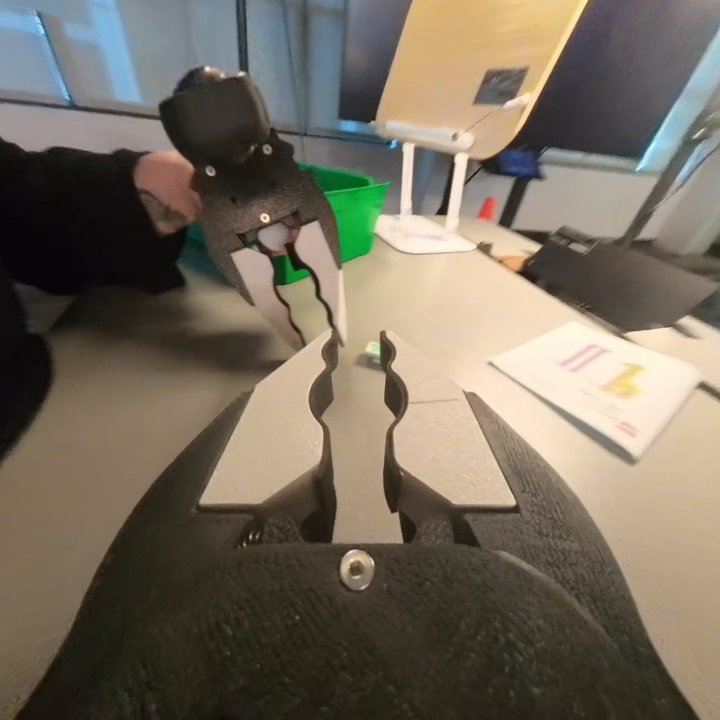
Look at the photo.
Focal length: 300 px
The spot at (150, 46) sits 1941mm from the camera.
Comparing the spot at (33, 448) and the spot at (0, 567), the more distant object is the spot at (33, 448).
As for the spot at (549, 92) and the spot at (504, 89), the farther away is the spot at (549, 92).
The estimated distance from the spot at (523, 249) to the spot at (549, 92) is 1309mm.
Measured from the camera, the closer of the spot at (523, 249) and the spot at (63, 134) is the spot at (523, 249).
